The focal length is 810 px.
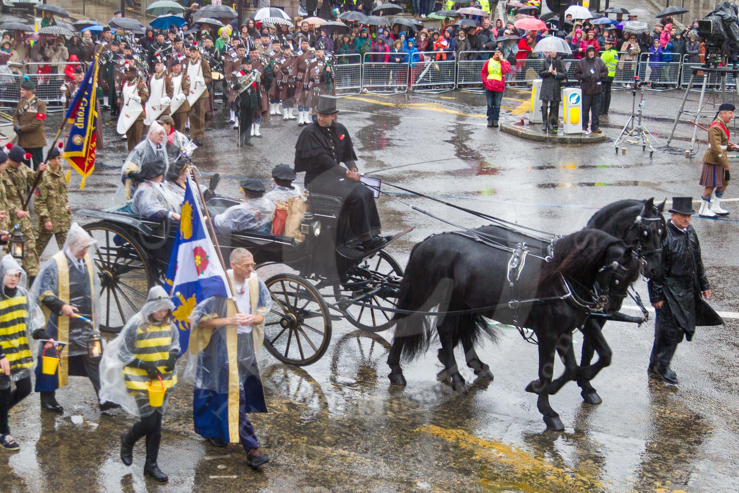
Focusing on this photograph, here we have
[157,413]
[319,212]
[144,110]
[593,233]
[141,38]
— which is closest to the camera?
[157,413]

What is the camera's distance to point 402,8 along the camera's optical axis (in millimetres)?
31000

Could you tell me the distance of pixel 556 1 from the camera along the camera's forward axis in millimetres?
28078

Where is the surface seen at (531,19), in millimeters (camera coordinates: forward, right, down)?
(26469, 5257, -7361)

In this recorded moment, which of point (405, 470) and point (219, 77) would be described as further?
point (219, 77)

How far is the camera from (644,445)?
20.6 ft

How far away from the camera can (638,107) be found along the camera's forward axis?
23.1 m

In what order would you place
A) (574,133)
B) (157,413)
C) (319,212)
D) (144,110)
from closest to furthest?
(157,413) < (319,212) < (144,110) < (574,133)

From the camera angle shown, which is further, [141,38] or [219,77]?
[141,38]

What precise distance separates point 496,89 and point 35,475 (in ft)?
52.8

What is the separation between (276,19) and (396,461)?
68.7ft

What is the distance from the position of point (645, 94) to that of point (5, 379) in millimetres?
23170

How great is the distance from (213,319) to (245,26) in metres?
18.5

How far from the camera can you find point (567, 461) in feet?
19.7

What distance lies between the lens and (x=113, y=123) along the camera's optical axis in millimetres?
19031

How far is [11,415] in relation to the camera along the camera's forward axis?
6.36 meters

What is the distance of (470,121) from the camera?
20.6 metres

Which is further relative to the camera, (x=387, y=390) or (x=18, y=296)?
(x=387, y=390)

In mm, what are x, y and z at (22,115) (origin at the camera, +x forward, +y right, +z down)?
(12109, -5150, -1941)

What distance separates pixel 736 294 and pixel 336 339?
479cm

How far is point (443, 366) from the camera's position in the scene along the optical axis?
772cm

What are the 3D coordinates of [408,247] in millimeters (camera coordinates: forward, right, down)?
(10883, 518, 14)

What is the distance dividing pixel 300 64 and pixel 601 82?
23.9 feet
